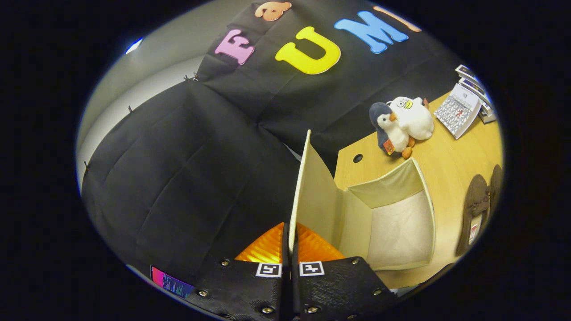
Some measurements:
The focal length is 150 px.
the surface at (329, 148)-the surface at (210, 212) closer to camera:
The surface at (210, 212)
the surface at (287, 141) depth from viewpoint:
1.011 m
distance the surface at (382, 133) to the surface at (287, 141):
0.679 m
